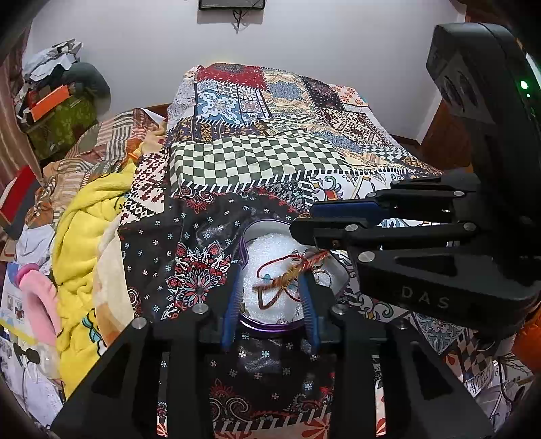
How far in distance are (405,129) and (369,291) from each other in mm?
2447

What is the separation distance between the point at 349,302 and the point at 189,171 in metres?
0.239

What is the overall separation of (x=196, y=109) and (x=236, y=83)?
20.6cm

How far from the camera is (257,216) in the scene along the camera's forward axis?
0.768 ft

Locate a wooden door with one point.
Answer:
(446, 142)

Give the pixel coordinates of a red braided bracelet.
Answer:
[290, 274]

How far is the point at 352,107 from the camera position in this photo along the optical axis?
689 mm

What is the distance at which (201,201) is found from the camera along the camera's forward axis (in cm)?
22.4

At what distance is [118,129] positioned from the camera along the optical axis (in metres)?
0.670

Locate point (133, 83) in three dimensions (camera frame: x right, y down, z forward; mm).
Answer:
(-987, -955, 1001)

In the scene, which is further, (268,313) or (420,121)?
(420,121)

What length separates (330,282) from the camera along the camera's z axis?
0.168 m

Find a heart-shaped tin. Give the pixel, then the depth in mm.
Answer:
[270, 326], 134 mm

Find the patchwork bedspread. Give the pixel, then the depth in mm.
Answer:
(256,162), 278 mm

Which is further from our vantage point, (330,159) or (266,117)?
(266,117)

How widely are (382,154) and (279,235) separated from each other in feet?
1.300

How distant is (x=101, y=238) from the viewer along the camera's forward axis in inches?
8.44

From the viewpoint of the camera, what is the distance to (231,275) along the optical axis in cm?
10.8

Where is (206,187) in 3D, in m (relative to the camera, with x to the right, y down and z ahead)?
(-0.080, -0.038, 0.246)

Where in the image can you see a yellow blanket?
(84, 230)

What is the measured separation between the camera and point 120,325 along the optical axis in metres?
0.170

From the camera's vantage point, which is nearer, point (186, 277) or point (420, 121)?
point (186, 277)
